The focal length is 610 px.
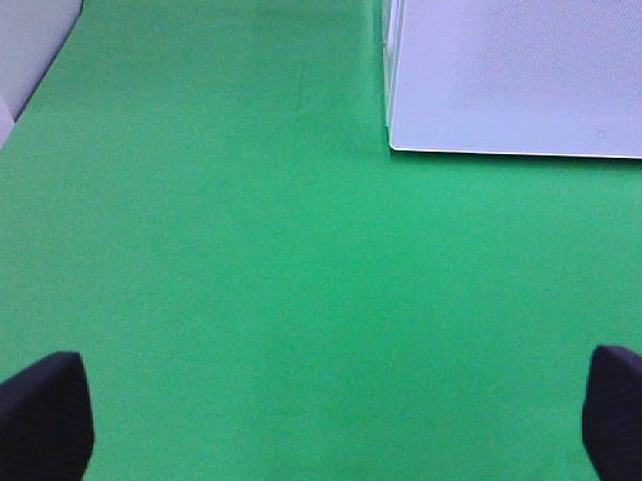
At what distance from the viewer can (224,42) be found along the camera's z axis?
66.3 centimetres

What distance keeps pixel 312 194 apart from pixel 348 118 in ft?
0.340

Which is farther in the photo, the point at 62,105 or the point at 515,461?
the point at 62,105

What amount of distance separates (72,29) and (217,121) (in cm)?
24.1

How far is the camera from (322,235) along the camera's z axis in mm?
480

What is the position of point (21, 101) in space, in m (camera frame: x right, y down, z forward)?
(-0.292, -0.136, 0.613)

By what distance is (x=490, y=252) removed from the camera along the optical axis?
46.5 cm

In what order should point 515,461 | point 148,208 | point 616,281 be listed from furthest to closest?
point 148,208 > point 616,281 > point 515,461

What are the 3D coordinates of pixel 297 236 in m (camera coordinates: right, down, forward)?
(-0.018, -0.003, 0.481)

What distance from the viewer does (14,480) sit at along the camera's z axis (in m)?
0.096

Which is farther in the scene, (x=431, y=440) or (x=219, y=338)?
(x=219, y=338)

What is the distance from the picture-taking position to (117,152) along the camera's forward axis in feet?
1.811

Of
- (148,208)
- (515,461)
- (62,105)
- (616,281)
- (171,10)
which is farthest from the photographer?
(171,10)

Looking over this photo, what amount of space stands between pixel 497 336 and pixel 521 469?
9.0cm

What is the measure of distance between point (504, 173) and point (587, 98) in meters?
0.086

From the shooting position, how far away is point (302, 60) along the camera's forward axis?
638mm

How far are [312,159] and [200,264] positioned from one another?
0.142 m

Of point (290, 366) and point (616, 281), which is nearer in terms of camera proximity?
point (290, 366)

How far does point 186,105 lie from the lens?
595 millimetres

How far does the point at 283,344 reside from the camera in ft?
1.368

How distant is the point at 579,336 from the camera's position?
41.6 cm

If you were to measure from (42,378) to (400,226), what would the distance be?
0.396m

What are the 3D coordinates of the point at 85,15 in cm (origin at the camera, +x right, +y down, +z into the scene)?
(-26.6, -25.5, 70.6)
